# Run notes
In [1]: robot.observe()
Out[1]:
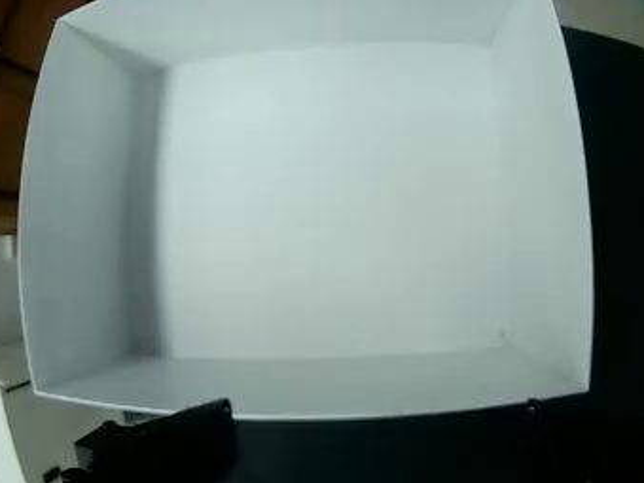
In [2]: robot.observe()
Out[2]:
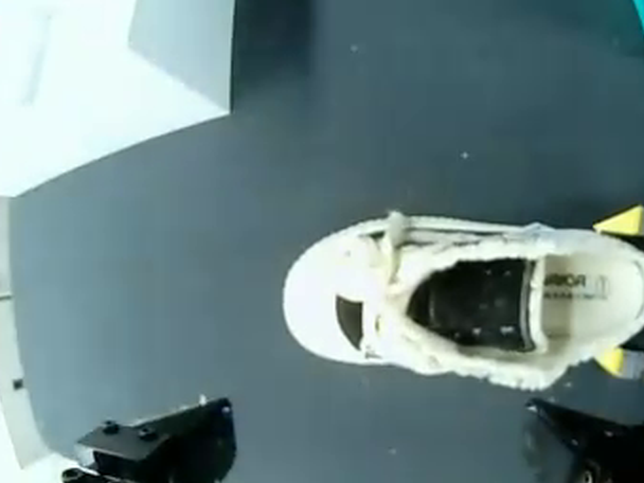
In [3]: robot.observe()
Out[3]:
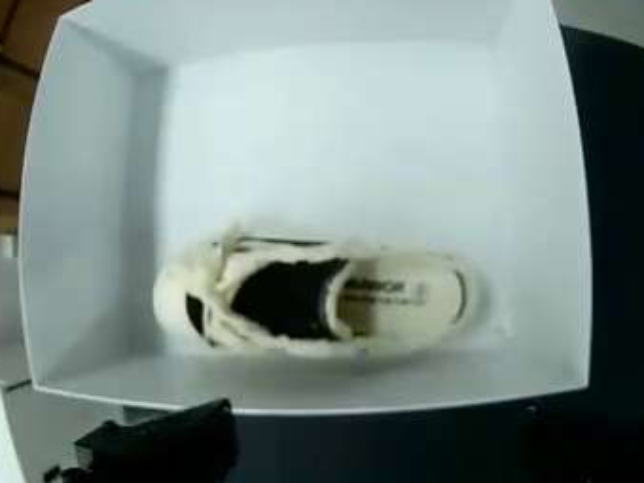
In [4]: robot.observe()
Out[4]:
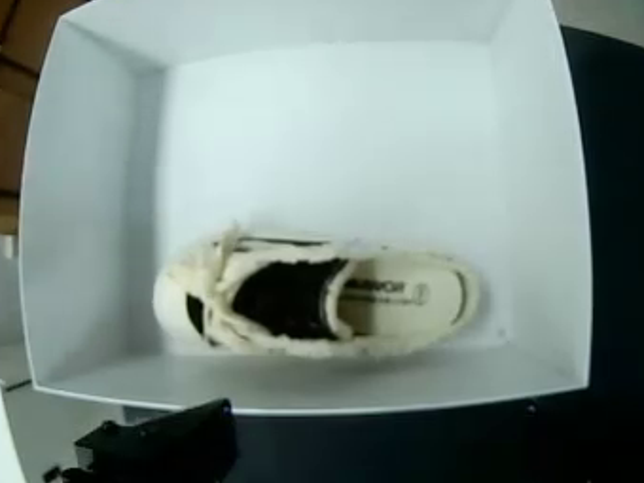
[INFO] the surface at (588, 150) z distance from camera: 0.321 meters
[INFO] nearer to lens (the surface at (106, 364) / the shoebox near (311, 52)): The surface at (106, 364)
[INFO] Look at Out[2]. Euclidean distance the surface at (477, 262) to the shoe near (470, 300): 0.023 meters
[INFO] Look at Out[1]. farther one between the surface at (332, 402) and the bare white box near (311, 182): The bare white box near (311, 182)
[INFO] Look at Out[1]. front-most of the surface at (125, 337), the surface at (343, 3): The surface at (343, 3)
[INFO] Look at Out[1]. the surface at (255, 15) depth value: 0.297 meters
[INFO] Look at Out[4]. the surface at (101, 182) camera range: 0.332 meters
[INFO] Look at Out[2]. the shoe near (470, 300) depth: 0.214 meters
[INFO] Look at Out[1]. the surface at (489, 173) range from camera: 0.332 meters
